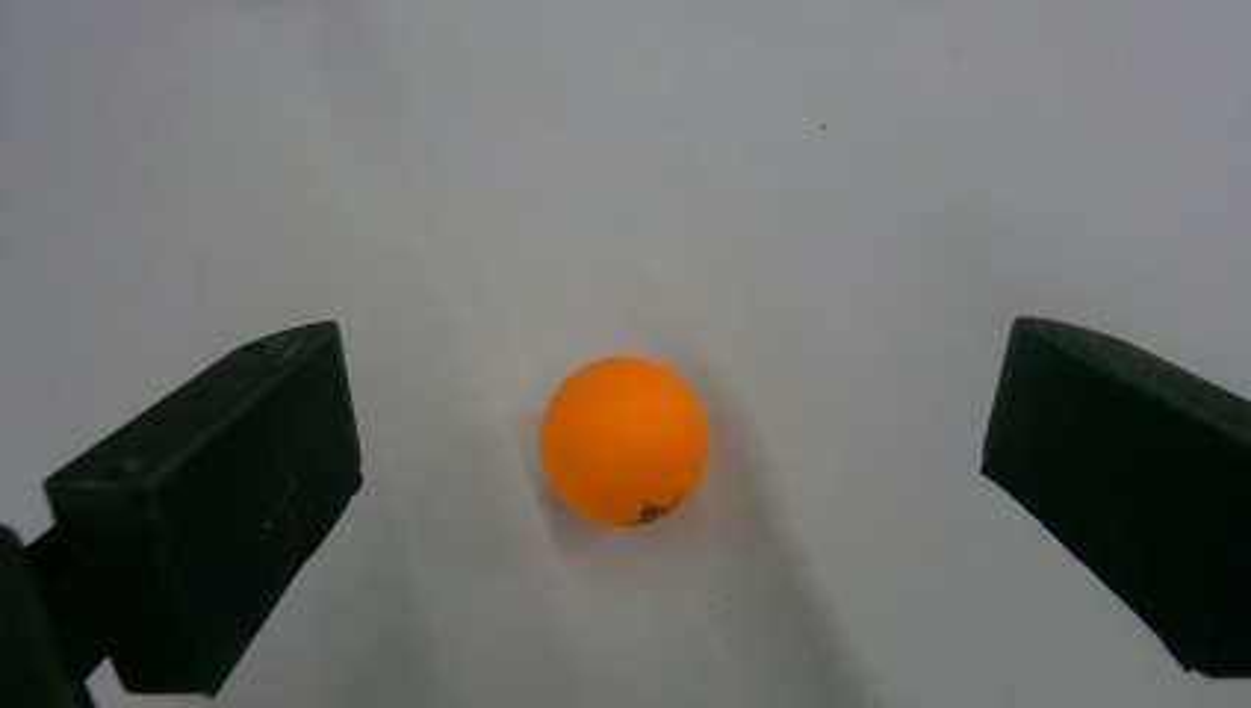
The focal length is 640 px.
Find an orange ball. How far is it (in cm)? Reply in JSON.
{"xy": [624, 438], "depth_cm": 14.0}
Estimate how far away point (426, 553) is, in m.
0.165
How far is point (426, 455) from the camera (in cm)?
17.5
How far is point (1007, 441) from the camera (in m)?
0.086
